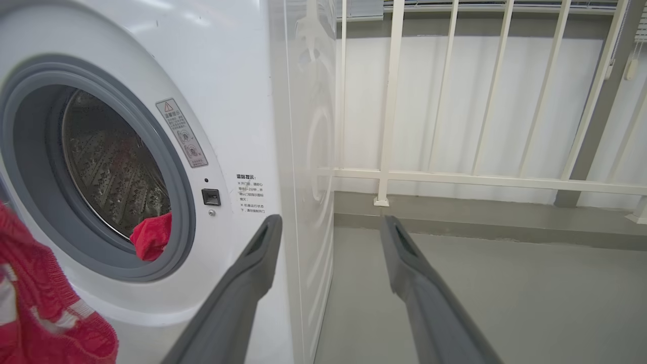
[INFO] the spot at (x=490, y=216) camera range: 1.128 m
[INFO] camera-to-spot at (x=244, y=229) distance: 0.301 m
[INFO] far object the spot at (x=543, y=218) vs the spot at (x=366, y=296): the spot at (x=543, y=218)
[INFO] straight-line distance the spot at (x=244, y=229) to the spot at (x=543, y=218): 1.382 m
